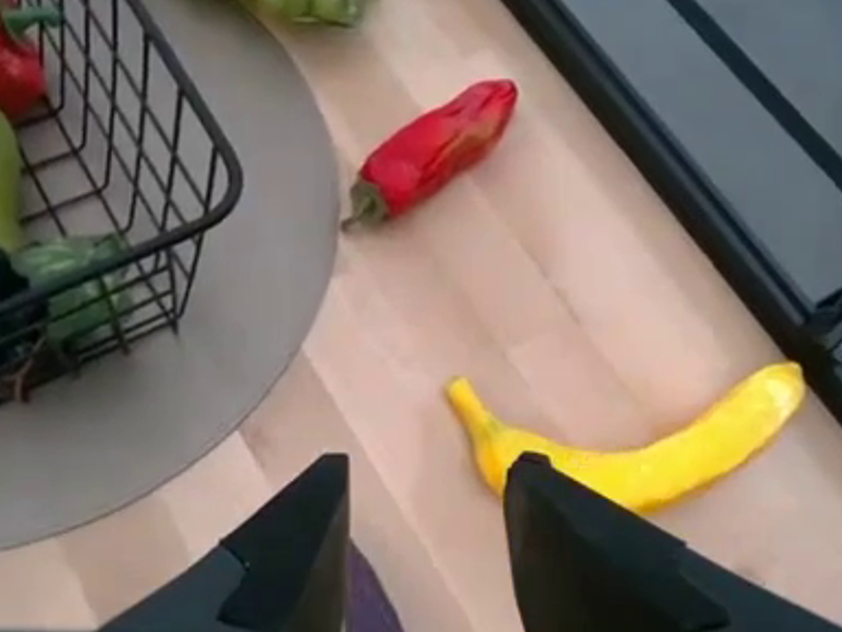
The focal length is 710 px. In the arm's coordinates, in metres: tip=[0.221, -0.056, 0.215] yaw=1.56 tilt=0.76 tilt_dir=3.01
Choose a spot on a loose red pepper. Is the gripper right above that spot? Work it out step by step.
Loose red pepper: pixel (425, 151)
Where the gripper would land: (326, 600)
Offset right in the image ≈ 0.049 m
Offset up in the image ≈ 0.234 m
Image right, in the arm's axes = (cos(yaw), sin(yaw)) = (cos(1.56), sin(1.56)) = (0.011, 1.000)
Image up, in the arm's axes = (-sin(yaw), cos(yaw)) = (-1.000, 0.011)
Move = offset right × image right + offset up × image up = 0.049 × (0.011, 1.000) + 0.234 × (-1.000, 0.011) = (-0.233, 0.052) m
Target = tip + move = (0.221, -0.056) + (-0.233, 0.052) = (-0.012, -0.004) m
Length of the move = √((-0.233)² + 0.052²) = 0.239 m
Lined up (within 0.02 m)? 0.239 ≥ 0.02, so no
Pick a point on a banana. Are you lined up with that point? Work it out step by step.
Banana: pixel (637, 455)
Where the gripper would land: (326, 600)
Offset right in the image ≈ 0.150 m
Offset up in the image ≈ 0.067 m
Image right, in the arm's axes = (cos(yaw), sin(yaw)) = (cos(1.56), sin(1.56)) = (0.011, 1.000)
Image up, in the arm's axes = (-sin(yaw), cos(yaw)) = (-1.000, 0.011)
Move = offset right × image right + offset up × image up = 0.150 × (0.011, 1.000) + 0.067 × (-1.000, 0.011) = (-0.065, 0.151) m
Target = tip + move = (0.221, -0.056) + (-0.065, 0.151) = (0.156, 0.095) m
Length of the move = √((-0.065)² + 0.151²) = 0.164 m
Lined up (within 0.02 m)? 0.164 ≥ 0.02, so no
